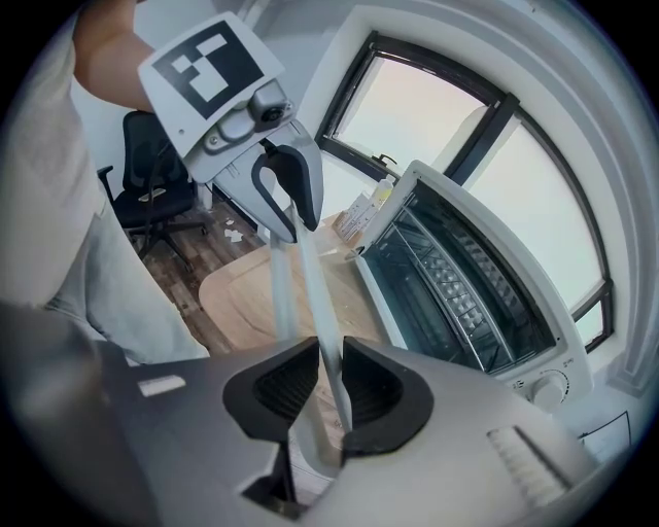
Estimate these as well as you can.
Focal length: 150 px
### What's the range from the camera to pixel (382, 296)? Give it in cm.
That's 31.3 cm.

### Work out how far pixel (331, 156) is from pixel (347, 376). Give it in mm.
Somewhere around 1233 mm.

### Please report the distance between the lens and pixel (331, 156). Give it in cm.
I'd estimate 99.6 cm.

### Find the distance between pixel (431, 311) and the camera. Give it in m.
Around 0.382 m.

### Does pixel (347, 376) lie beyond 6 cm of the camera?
yes

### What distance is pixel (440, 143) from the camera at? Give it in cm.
Estimated at 68.1 cm.

